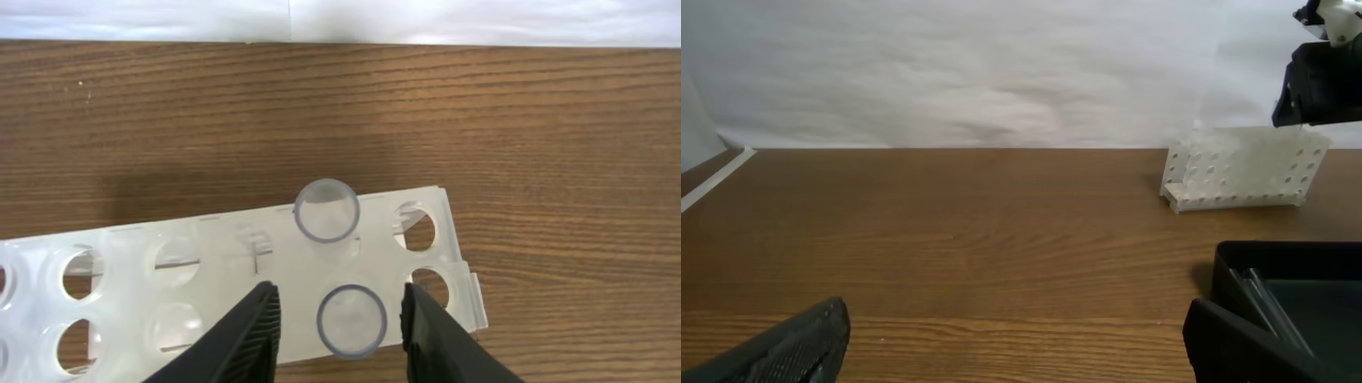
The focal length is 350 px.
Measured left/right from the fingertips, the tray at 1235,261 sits 201 mm right.
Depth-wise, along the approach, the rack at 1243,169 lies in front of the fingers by 339 mm.
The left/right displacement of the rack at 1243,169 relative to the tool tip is 262 mm right.
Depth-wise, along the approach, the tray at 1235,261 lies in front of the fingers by 210 mm.
